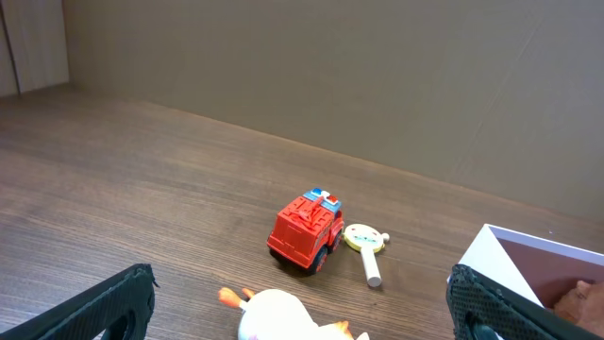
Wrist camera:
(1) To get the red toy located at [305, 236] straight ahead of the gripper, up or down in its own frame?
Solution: down
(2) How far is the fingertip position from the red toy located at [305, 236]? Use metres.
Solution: 0.205 metres
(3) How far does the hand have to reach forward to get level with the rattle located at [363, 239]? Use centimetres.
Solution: 24.0 centimetres
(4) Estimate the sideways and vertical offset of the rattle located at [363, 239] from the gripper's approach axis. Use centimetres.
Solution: 7.7 centimetres right; 17.7 centimetres down
